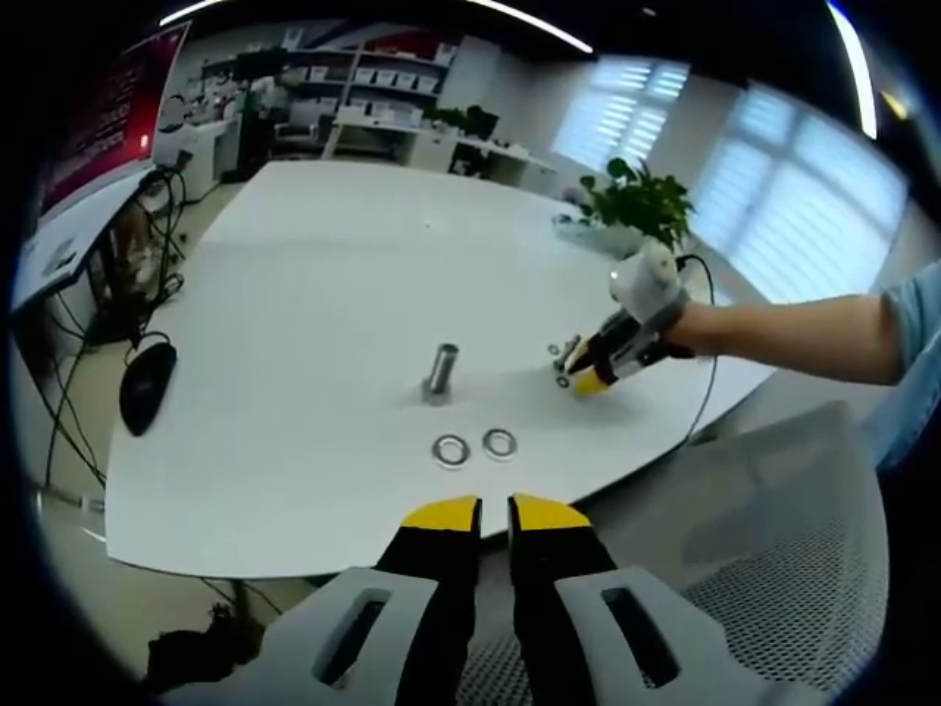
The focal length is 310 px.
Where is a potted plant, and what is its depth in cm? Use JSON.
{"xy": [638, 206], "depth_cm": 82.6}
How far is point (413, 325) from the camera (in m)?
0.39
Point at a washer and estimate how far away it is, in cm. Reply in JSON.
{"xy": [446, 441], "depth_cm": 29.1}
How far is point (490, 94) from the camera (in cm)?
387.2
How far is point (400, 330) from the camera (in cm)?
37.7
